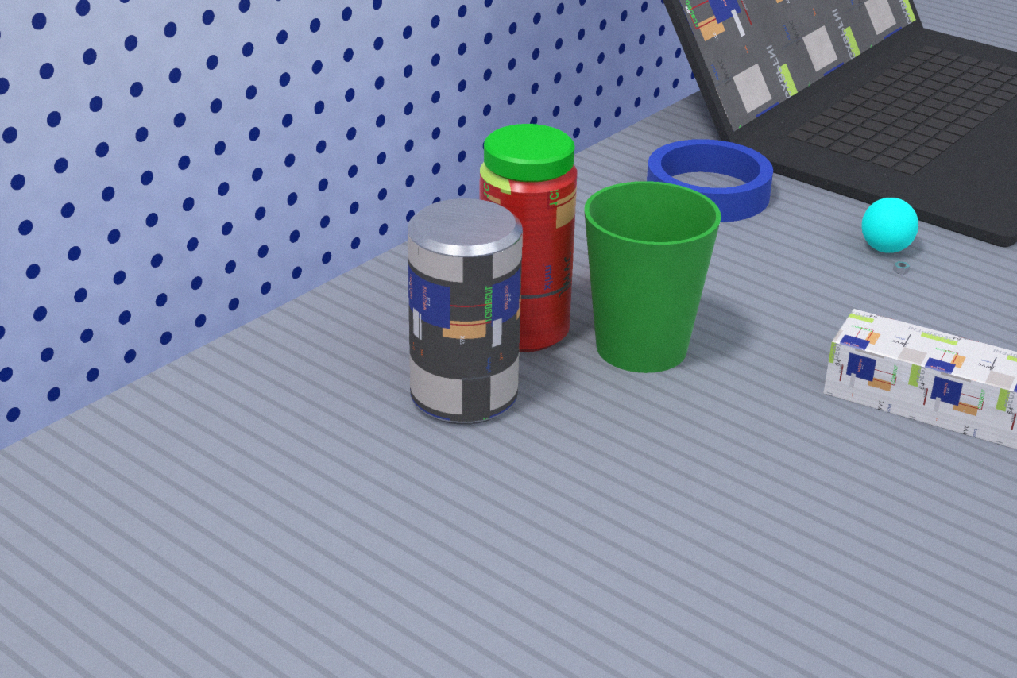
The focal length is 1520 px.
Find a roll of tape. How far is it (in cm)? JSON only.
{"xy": [719, 163], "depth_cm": 120.0}
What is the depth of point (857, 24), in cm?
137.8
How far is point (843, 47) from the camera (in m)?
1.35
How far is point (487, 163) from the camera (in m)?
0.92
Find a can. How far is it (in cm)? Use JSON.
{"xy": [464, 310], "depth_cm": 86.0}
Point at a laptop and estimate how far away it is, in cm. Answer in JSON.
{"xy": [864, 103], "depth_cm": 129.9}
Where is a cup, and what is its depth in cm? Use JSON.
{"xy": [647, 274], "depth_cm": 91.0}
